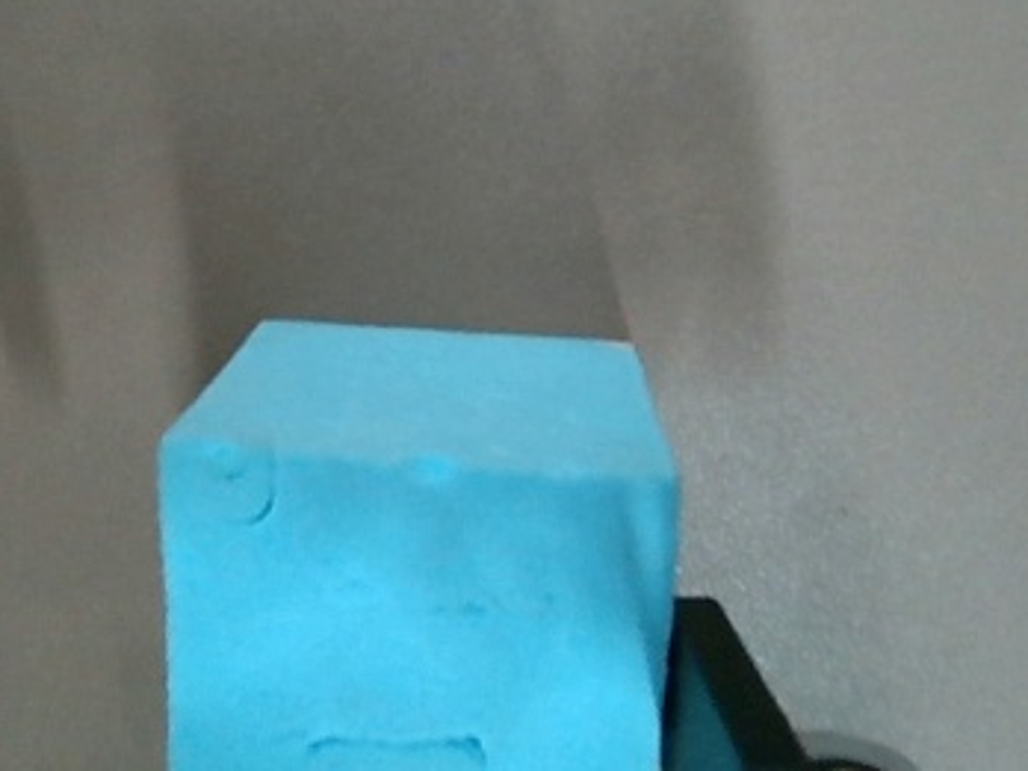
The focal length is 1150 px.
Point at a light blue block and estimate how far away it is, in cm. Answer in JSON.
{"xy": [423, 521], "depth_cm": 13.3}
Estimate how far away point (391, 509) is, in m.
0.133
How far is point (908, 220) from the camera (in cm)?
17.7
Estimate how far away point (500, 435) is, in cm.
14.1
